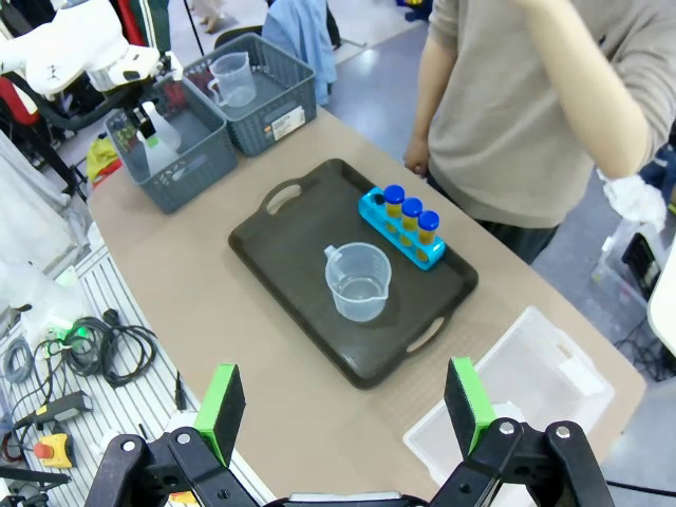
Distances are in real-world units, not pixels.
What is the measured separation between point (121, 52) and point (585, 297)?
1902 millimetres

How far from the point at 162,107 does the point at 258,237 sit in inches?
19.18

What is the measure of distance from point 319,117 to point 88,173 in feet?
5.11

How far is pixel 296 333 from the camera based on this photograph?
643mm

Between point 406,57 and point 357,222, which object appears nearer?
point 357,222

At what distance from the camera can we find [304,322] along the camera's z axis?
641 mm

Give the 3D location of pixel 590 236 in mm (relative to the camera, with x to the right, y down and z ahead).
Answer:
(1291, -124, 1667)

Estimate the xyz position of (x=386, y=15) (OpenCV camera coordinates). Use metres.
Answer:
(0.398, -2.049, 2.743)

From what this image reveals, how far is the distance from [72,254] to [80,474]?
153.1 centimetres

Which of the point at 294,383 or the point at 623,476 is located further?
the point at 623,476

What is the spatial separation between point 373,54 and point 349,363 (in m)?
2.48

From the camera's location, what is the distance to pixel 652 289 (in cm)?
127.8

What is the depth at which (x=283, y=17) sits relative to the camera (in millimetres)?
1581

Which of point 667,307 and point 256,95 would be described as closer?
point 667,307

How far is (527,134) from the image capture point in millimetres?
562

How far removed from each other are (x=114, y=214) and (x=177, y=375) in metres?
0.40

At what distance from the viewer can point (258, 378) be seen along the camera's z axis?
2.010 feet

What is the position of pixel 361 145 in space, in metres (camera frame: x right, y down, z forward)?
(0.051, -0.254, 0.821)

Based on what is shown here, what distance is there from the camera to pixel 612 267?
1442 mm

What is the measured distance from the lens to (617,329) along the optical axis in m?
1.44

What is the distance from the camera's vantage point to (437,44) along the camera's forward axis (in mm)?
674

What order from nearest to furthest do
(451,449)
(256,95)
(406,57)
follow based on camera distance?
(451,449)
(256,95)
(406,57)

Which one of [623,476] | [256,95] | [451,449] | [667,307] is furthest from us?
[623,476]
